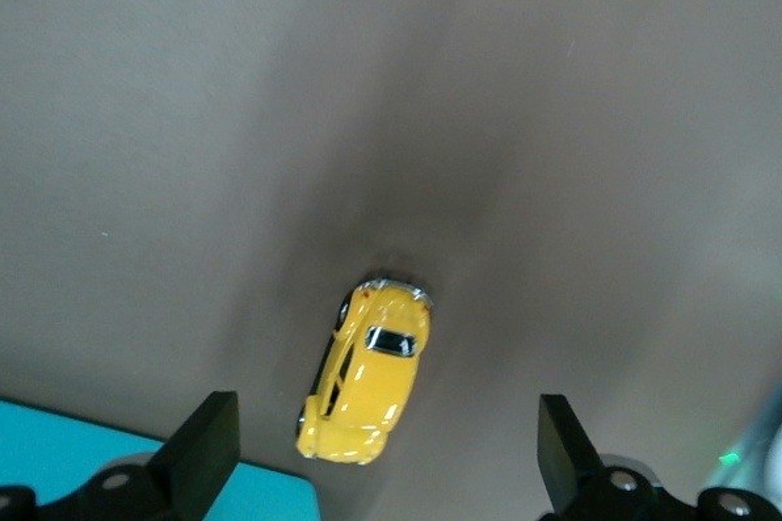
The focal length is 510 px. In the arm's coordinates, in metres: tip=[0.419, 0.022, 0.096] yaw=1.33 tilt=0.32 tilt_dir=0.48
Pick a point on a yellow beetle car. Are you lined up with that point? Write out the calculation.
Yellow beetle car: at (364, 372)
Going straight down, the gripper lands at: (361, 287)
Offset right in the picture ≈ -0.003 m
Offset up in the picture ≈ -0.035 m
Picture right, in the arm's axes = (cos(yaw), sin(yaw)) = (cos(1.33), sin(1.33)) = (0.238, 0.971)
Picture up, in the arm's axes = (-sin(yaw), cos(yaw)) = (-0.971, 0.238)
Move = offset right × picture right + offset up × picture up = -0.003 × (0.238, 0.971) + (-0.035) × (-0.971, 0.238) = (0.033, -0.011) m
New position = tip + move = (0.419, 0.022) + (0.033, -0.011) = (0.452, 0.011) m
Distance to move = √(0.033² + (-0.011)²) = 0.035 m
Lined up (within 0.02 m)? 0.035 ≥ 0.02, so no
